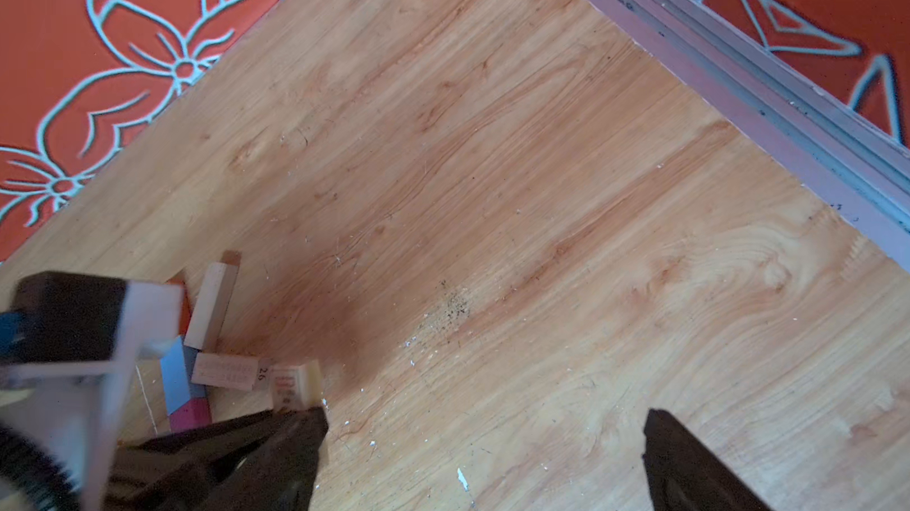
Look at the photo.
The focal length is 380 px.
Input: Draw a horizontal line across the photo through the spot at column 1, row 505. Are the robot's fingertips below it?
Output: No.
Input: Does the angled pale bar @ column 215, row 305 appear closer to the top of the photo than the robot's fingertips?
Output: Yes.
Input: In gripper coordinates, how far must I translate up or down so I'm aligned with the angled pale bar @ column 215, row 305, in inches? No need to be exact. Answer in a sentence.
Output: The up/down move of the end effector in its own frame that lines it up with the angled pale bar @ column 215, row 305 is 6 inches down.
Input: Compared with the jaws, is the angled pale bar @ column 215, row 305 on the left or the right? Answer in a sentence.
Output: Relative to my fingers, the angled pale bar @ column 215, row 305 is on my left.
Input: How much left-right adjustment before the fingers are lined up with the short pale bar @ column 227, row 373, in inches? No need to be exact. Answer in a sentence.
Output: The lateral shift required before the jaws line up with the short pale bar @ column 227, row 373 is 9 inches to the left.
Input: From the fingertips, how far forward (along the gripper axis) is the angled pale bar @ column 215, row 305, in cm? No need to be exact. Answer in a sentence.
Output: The approach depth from the fingertips to the angled pale bar @ column 215, row 305 is about 22 centimetres.
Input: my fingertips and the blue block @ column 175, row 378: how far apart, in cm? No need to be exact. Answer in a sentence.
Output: The distance separating the blue block @ column 175, row 378 from the fingertips is 39 centimetres.
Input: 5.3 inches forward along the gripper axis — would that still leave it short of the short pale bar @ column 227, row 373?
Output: yes
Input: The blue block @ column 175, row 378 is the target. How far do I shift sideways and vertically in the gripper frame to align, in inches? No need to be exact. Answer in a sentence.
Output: The sideways and vertical offset from the gripper's axis to the blue block @ column 175, row 378 is 11 inches to the left and 8 inches down.
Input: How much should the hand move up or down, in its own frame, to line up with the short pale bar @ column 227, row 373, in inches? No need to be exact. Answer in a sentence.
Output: The TCP, moving up or down in the tool frame to center on the short pale bar @ column 227, row 373, needs to go 7 inches down.
